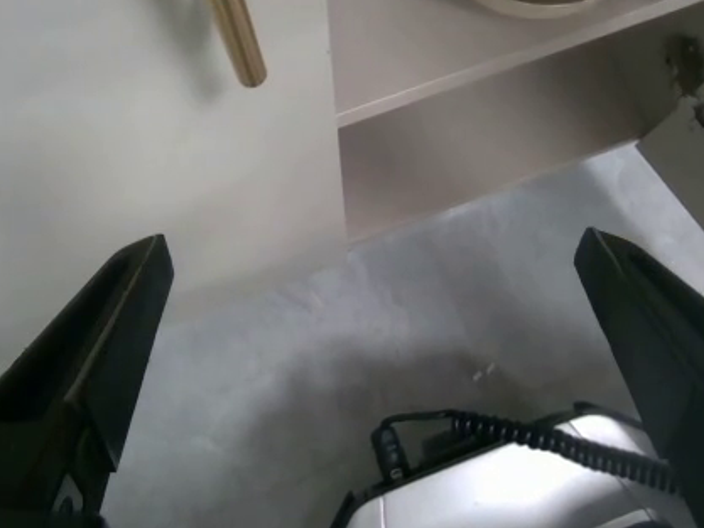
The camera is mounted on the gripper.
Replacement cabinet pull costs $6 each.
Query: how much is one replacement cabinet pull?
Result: $6
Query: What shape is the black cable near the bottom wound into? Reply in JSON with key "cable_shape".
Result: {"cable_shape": "coiled spiral"}
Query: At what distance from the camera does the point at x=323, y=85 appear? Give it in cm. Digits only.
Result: 27.3
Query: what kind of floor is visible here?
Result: smooth grey floor, concrete-looking
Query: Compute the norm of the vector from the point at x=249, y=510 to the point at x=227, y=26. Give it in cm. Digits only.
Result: 64.6
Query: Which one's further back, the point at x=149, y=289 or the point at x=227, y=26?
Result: point at x=227, y=26
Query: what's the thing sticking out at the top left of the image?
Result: a gold handle
